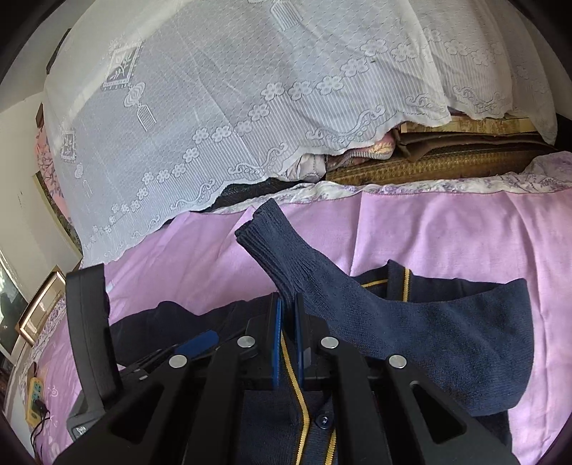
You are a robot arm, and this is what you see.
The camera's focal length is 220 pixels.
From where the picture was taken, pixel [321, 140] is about 41.4 centimeters away.
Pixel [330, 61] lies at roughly 30.0 centimeters from the camera.
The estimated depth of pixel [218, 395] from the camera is 5.0 centimeters.
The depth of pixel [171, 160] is 51.6 centimeters.
